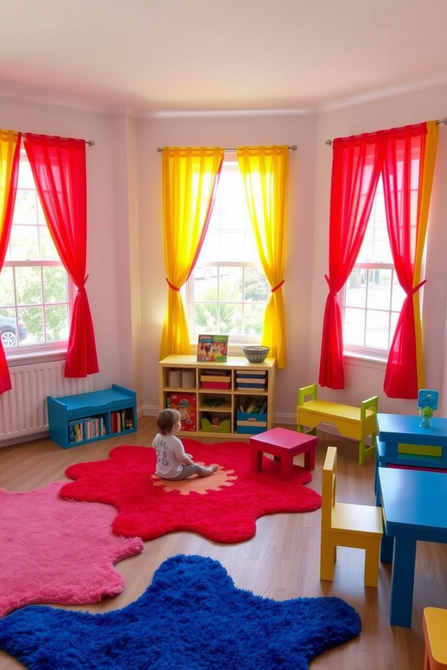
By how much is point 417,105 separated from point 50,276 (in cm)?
316

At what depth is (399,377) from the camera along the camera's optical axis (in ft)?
13.3

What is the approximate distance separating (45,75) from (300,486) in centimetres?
336

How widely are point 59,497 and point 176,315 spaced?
1.99 meters

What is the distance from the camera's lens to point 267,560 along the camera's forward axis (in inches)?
109

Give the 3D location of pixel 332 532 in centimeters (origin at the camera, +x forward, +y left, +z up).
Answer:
(257, -51, -93)

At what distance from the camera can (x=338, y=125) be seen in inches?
174

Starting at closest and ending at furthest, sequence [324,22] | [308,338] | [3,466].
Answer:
[324,22] → [3,466] → [308,338]

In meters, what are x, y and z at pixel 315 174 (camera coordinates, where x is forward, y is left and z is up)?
(4.61, -0.79, 1.37)

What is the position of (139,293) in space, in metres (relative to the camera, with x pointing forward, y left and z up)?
(5.04, 0.78, 0.38)

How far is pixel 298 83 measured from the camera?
393 centimetres

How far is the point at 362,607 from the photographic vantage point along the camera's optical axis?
2420 mm

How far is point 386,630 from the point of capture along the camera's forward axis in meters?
2.28

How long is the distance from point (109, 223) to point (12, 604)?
3.21m

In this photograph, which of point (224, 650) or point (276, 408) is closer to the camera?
point (224, 650)

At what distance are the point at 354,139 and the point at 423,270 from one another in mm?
1174

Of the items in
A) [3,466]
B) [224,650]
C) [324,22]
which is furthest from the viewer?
[3,466]

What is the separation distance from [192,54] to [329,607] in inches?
125

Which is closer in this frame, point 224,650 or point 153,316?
point 224,650

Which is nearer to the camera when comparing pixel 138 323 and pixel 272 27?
pixel 272 27

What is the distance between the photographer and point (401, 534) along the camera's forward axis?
2161 mm

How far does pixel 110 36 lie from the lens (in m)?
3.12

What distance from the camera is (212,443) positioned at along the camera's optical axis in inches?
175
